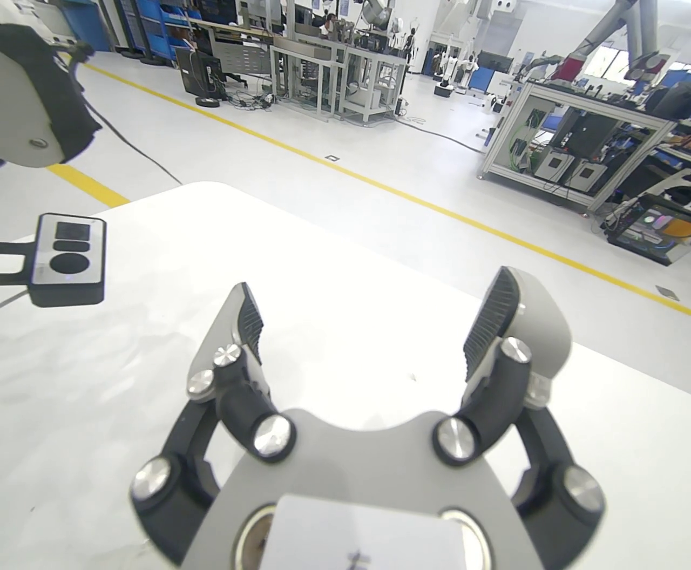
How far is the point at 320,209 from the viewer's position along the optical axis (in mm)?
1759

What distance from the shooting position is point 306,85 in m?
3.615

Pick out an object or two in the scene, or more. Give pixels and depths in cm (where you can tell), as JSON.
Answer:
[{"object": "white table", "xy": [325, 269], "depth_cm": 39.3}, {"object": "black cable", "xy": [135, 150]}]

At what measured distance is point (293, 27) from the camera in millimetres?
3275

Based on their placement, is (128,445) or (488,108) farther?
(488,108)

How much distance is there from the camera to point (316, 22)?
3363 millimetres

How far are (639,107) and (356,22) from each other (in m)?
3.301

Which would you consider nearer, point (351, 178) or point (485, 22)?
point (351, 178)

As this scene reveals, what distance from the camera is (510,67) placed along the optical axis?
5.203 m

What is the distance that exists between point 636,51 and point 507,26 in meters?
4.359

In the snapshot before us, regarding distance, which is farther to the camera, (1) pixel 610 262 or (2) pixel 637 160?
(2) pixel 637 160

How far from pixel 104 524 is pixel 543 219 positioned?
2925 mm

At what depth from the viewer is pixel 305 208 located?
1.732 meters

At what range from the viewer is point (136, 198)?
56.81 inches

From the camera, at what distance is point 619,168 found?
2.324 m

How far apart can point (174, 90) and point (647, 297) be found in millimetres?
5081

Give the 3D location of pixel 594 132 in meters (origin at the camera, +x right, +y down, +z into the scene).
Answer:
(2.308, -1.356, 2.433)

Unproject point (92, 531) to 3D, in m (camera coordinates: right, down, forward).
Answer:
(-0.186, 0.180, 0.159)
